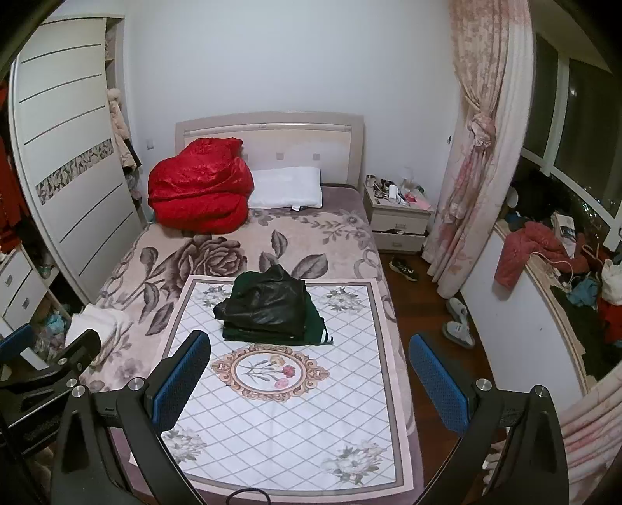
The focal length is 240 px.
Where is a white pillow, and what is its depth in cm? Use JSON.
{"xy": [290, 186], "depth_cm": 150.3}
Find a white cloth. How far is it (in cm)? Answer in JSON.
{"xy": [111, 323], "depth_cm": 73.1}
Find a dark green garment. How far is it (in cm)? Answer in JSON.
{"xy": [314, 335], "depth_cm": 80.7}
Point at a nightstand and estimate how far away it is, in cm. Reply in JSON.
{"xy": [385, 216], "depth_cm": 164.1}
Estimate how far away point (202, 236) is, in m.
1.25
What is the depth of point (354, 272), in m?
1.09
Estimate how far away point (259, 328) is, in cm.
76.9
